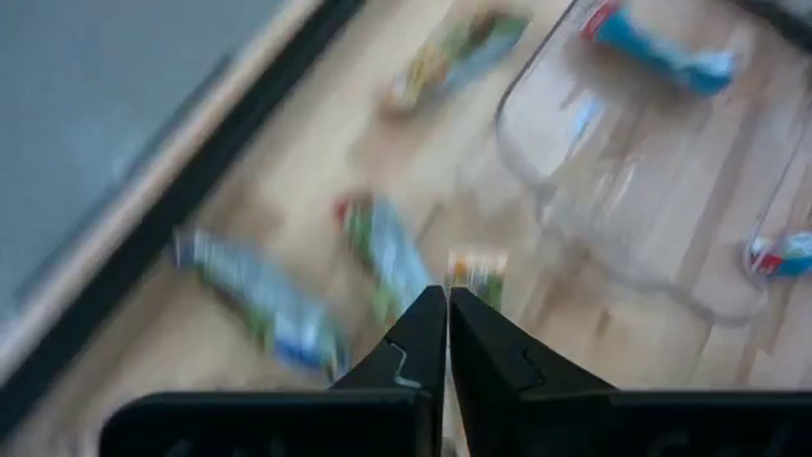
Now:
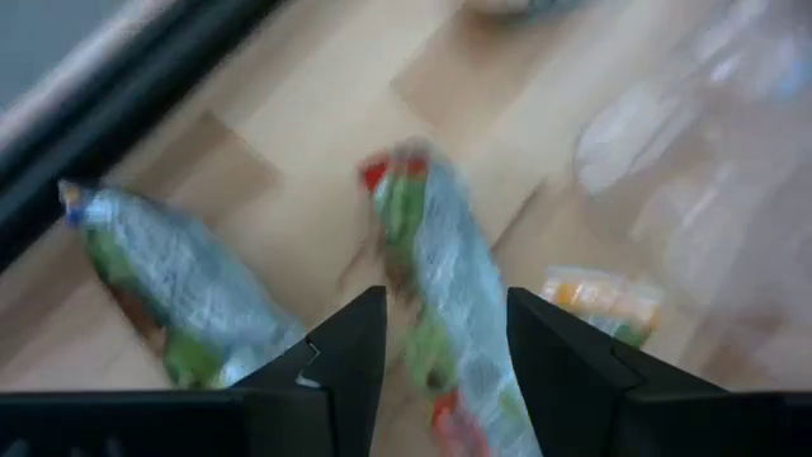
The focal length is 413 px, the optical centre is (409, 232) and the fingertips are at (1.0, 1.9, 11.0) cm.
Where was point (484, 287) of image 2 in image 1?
[411, 264]
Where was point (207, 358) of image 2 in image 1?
[265, 317]
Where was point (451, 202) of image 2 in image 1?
[387, 221]
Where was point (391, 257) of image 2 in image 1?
[358, 255]
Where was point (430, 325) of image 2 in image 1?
[384, 288]
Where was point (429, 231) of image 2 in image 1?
[377, 239]
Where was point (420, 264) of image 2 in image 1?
[376, 257]
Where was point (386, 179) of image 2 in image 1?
[349, 211]
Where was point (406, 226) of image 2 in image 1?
[364, 237]
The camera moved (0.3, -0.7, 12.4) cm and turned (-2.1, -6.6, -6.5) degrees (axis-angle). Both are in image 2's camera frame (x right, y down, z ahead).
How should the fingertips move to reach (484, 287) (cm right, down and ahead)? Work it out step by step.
Same point in image 1: (411, 264)
Lens distortion: small
Without the rotation = (411, 264) rotated by (2.1, 6.6, 6.5) degrees = (456, 252)
Disparity in y = 252 - 287 = -35 px
Pixels from centre = 252 - 232 = 20 px
Depth = (focal length * move down - pixels from centre * move ahead) / disparity = (413 * (-0.7) - 20 * 12.4) / (-35) = (-289.1 - 248) / (-35) = -537.1 / (-35) = 15.3 cm
Right of the camera = (x - centre x) * depth / focal length = (484 - 409) * 15.3 / 413 = 2.8 cm
Down from the camera = (y - centre y) * depth / focal length = (287 - 232) * 15.3 / 413 = 2.0 cm
From the fingertips = (right, down, depth) - fingertips = (2.8, 2.0, 15.3) - (1.0, 1.9, 11.0) = (1.8, 0.1, 4.3) cm
Between the fingers? no
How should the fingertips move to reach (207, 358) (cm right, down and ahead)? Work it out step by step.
Same point in image 1: (265, 317)
Lens distortion: small
Without the rotation = (265, 317) rotated by (2.1, 6.6, 6.5) degrees = (310, 285)
Disparity in x = 310 - 207 = 103 px
Pixels from centre = 310 - 409 = -99 px
Depth = (focal length * move right - pixels from centre * move ahead) / disparity = (413 * 0.3 - (-99) * 12.4) / 103 = (123.9 - (-1227.6)) / 103 = 1351.5 / 103 = 13.1 cm
Right of the camera = (x - centre x) * depth / focal length = (207 - 409) * 13.1 / 413 = -6.4 cm
Down from the camera = (y - centre y) * depth / focal length = (358 - 232) * 13.1 / 413 = 4.0 cm
From the fingertips = (right, down, depth) - fingertips = (-6.4, 4.0, 13.1) - (1.0, 1.9, 11.0) = (-7.4, 2.1, 2.1) cm
Between the fingers? no
